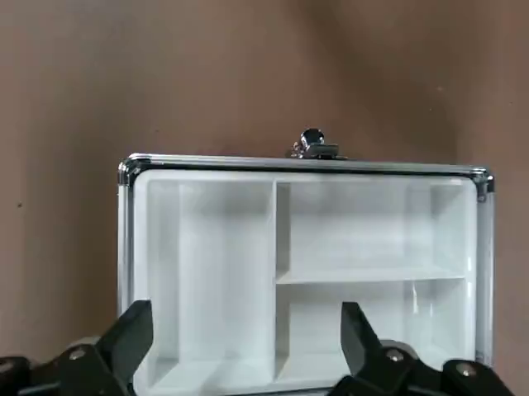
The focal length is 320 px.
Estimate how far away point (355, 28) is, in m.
0.335
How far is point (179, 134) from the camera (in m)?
0.308
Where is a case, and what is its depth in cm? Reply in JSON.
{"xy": [246, 251], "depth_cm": 23.8}
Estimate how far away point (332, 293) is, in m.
0.249
